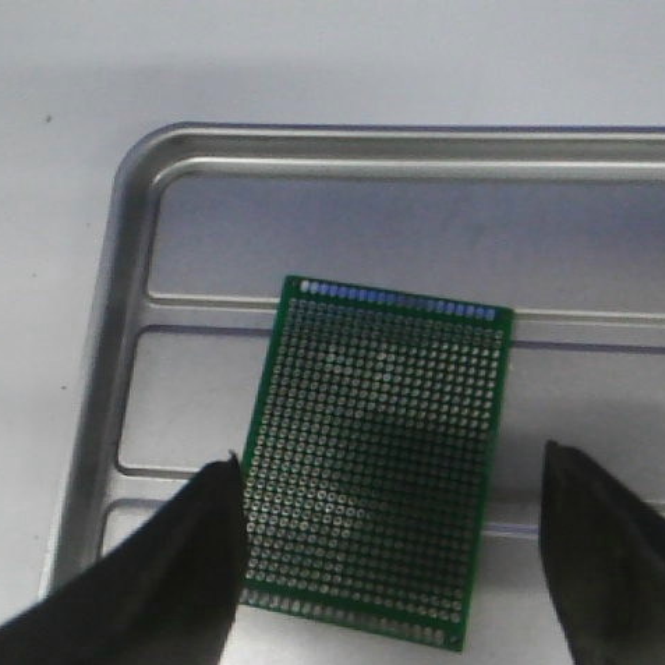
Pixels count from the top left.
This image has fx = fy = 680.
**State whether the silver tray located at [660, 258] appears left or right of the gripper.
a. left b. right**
b.

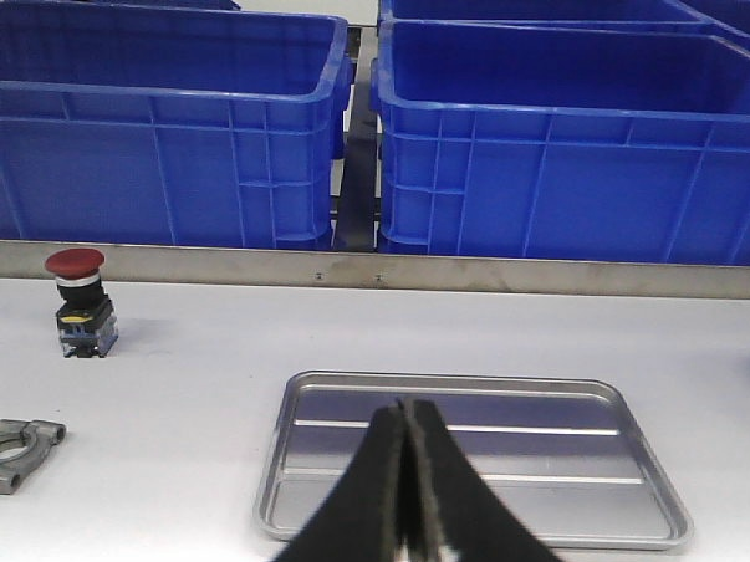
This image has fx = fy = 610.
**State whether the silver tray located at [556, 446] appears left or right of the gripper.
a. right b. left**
a.

